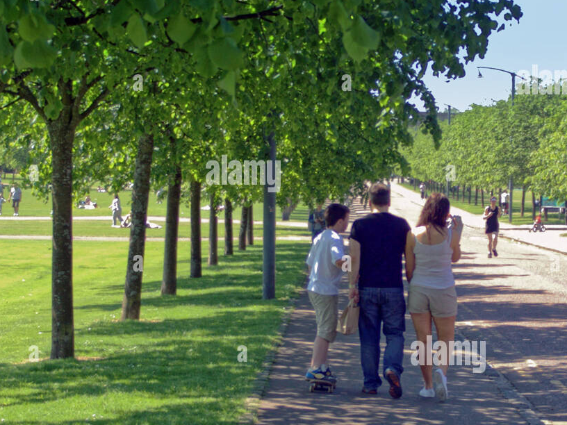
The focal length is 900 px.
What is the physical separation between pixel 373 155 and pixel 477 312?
5.05 meters

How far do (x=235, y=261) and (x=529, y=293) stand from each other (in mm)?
12087

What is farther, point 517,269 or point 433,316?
point 517,269

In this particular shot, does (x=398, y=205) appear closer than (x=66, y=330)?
No

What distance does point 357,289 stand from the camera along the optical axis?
851cm

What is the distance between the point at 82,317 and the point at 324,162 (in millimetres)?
7200

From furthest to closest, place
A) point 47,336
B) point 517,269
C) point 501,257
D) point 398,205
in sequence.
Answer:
point 398,205
point 501,257
point 517,269
point 47,336

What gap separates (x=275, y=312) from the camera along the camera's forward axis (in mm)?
14919

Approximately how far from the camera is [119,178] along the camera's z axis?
65.1 feet

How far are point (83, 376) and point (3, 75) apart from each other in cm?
384

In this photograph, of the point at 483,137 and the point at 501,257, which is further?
the point at 483,137

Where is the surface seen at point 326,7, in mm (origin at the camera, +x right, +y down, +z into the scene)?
(210, -994, 4362)

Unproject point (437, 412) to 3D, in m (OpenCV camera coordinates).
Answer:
(1.30, 1.68, 7.67)

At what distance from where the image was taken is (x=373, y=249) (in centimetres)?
844

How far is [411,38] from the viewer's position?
7192mm

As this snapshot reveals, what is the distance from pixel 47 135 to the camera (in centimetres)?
1681

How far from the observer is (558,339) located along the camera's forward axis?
12450 millimetres

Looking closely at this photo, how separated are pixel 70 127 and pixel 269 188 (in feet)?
20.3

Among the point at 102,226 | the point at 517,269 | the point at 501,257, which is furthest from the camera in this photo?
the point at 102,226

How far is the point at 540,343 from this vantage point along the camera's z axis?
1214cm

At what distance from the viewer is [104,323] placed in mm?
14638

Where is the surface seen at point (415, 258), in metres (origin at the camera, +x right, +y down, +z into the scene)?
(1.21, 0.43, 8.38)

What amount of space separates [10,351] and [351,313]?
237 inches
